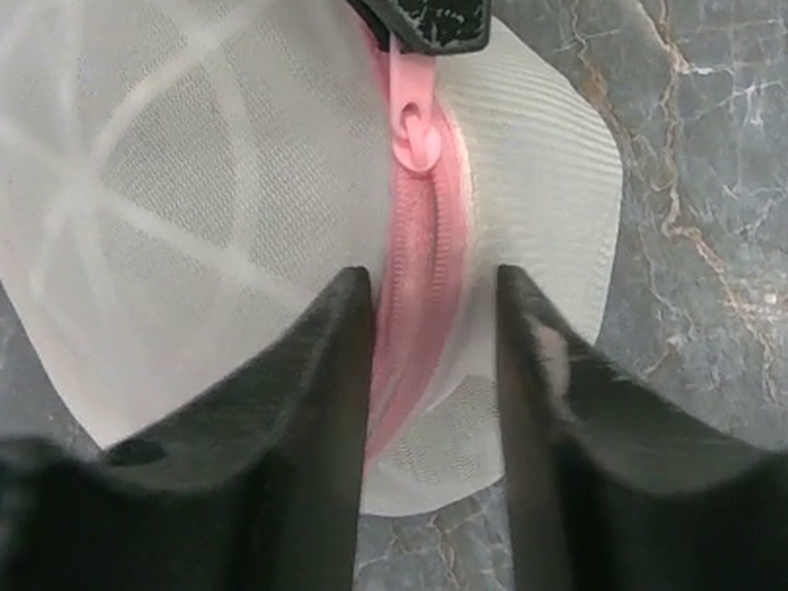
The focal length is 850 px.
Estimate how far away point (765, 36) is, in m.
0.242
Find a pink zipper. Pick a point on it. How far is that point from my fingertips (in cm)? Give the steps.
Where the fingertips would meet: pixel (431, 285), depth ≈ 14.9 cm
Pink zipper: pixel (420, 295), depth ≈ 14.3 cm
Ahead = object depth - fingertip depth = 14.3 - 14.9 = -0.6 cm
Right of the fingertips ≈ -0.2 cm
Down from the fingertips ≈ 0.1 cm
Straight-line distance = √(ahead² + right² + down²) = √((-0.6)² + (-0.2)² + 0.1²) = 0.6 cm
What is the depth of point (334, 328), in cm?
11.0
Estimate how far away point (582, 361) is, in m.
0.098
